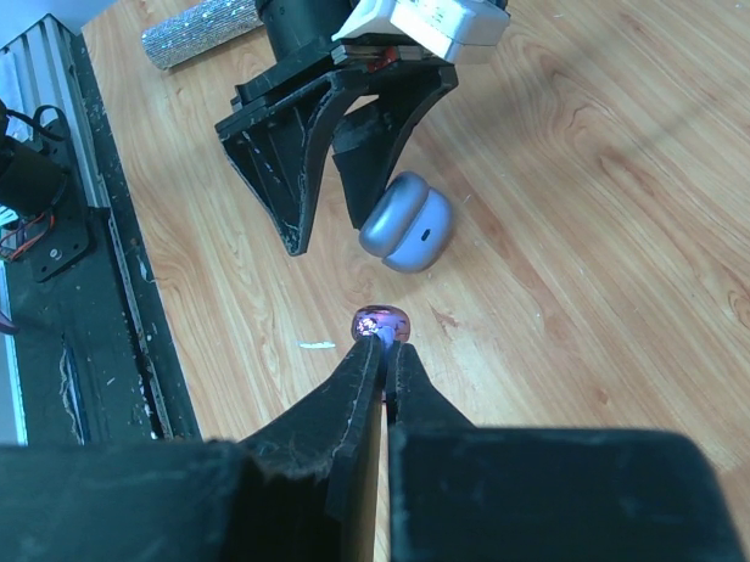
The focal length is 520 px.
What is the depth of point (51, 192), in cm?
51.5
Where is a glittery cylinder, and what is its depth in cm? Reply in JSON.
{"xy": [199, 29], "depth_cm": 51.7}
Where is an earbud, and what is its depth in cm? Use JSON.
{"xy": [407, 228], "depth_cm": 35.2}
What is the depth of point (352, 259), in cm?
40.3
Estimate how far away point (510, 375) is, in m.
0.335
